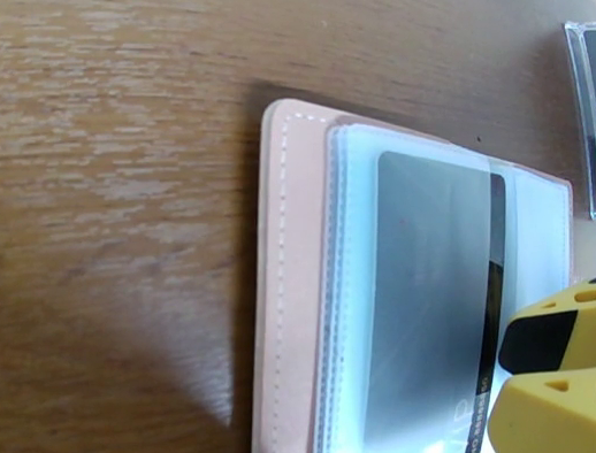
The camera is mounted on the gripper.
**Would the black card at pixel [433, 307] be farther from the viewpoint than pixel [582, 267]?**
no

